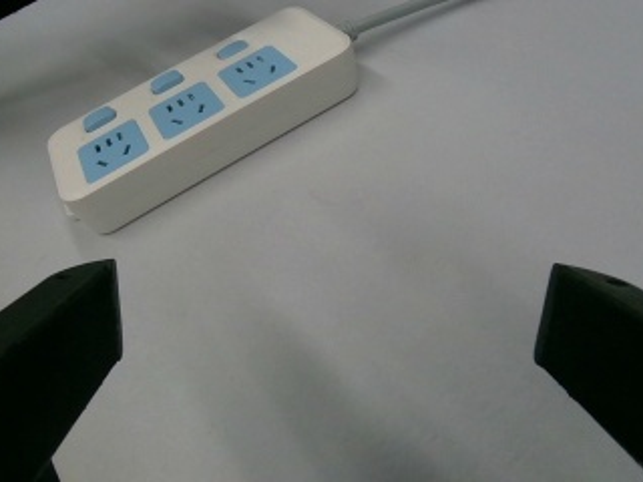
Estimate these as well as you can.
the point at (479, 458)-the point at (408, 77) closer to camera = the point at (479, 458)
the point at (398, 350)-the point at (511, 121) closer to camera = the point at (398, 350)
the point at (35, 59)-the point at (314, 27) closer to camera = the point at (314, 27)
